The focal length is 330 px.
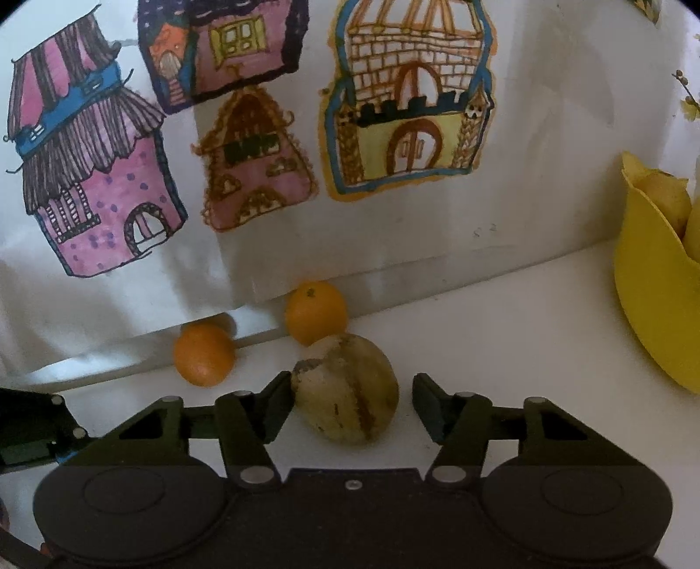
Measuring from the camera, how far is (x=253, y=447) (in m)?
0.066

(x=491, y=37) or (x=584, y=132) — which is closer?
(x=491, y=37)

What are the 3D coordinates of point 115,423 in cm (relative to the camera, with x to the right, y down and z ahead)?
(-13.7, 7.0, 14.4)

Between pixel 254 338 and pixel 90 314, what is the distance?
0.097 meters

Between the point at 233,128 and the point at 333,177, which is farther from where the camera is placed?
the point at 333,177

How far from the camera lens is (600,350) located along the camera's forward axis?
0.565ft

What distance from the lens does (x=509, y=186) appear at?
16.8 centimetres

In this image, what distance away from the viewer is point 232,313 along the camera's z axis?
166mm

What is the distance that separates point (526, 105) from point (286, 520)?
0.192 metres

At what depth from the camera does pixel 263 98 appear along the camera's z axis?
0.102 m

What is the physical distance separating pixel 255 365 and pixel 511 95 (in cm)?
19.8

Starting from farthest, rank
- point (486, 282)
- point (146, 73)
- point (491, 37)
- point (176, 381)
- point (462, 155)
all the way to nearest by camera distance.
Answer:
point (486, 282), point (176, 381), point (462, 155), point (491, 37), point (146, 73)

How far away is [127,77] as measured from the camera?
0.075 m

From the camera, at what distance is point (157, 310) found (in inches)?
5.85

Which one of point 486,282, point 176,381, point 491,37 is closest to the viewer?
point 491,37

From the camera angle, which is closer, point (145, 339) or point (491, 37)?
point (491, 37)

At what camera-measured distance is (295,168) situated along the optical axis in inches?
4.96

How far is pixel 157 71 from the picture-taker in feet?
0.258

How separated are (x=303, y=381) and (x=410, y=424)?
0.196 ft

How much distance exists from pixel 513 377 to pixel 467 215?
9.5 cm

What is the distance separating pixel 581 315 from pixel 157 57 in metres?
0.277

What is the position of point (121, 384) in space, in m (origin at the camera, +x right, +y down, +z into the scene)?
(-0.143, 0.051, 0.161)

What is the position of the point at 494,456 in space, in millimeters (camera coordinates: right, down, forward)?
(67, 73, 132)
